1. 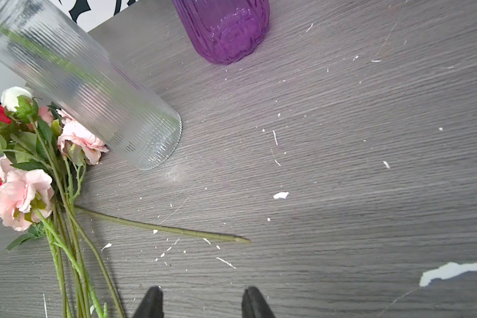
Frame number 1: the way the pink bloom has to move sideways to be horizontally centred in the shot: right.
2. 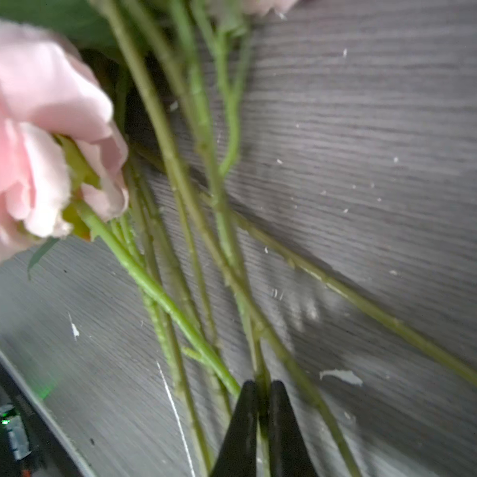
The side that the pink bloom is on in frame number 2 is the left.
